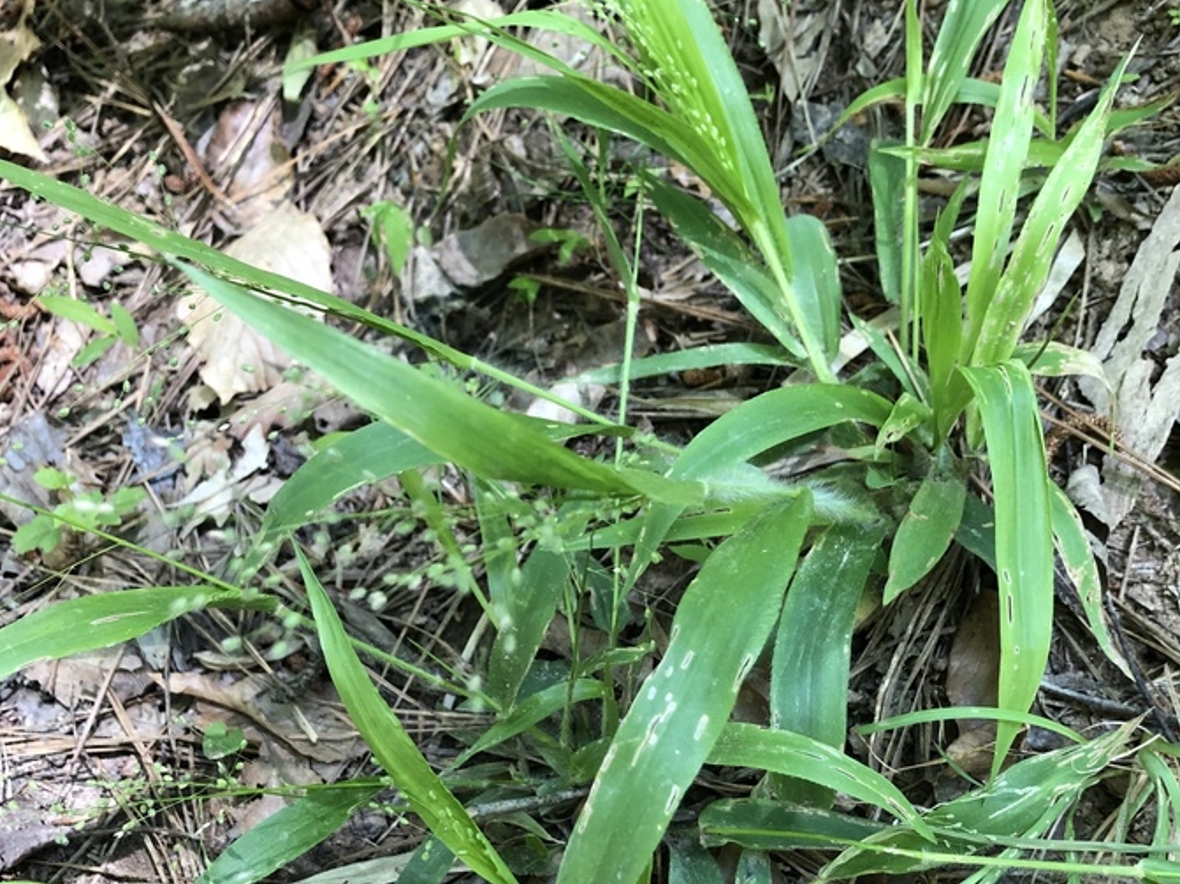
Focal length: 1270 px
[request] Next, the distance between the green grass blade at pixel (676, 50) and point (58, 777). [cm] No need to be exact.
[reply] Around 22 centimetres, point to point.
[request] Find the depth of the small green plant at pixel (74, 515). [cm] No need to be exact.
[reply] Close to 31 centimetres.
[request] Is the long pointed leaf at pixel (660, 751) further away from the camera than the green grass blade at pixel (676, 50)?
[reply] No.
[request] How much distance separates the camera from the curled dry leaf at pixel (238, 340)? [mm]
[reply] 354 millimetres.
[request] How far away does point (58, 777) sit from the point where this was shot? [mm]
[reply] Point (58, 777) sits about 308 millimetres away.
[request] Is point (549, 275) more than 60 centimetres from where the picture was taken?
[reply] No.
